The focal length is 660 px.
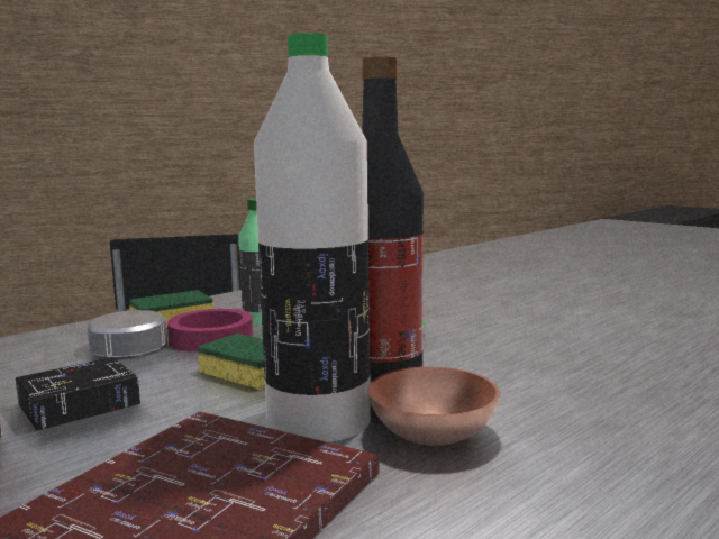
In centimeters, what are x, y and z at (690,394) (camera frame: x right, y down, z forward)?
(30.2, 11.5, 60.1)

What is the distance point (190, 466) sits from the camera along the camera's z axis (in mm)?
456

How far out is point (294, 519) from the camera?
0.390 m

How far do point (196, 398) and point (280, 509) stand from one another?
23.7 cm

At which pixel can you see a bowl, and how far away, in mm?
(434, 399), 567 mm

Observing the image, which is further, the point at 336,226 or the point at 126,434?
the point at 126,434

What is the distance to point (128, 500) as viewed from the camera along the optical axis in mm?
414

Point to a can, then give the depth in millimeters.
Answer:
[127,334], 717 millimeters

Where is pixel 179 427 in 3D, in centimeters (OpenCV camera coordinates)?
(-14.1, 12.4, 51.8)

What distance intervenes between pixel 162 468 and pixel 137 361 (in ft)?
0.943

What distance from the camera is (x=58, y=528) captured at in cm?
38.6

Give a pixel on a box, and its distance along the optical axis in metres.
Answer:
(76, 392), 0.564 metres

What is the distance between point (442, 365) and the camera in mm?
688

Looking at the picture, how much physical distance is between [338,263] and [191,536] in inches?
8.37

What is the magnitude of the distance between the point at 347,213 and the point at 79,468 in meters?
0.272

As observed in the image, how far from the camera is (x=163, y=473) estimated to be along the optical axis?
44.7 centimetres

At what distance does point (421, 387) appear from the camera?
1.876ft

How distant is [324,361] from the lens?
50.6cm
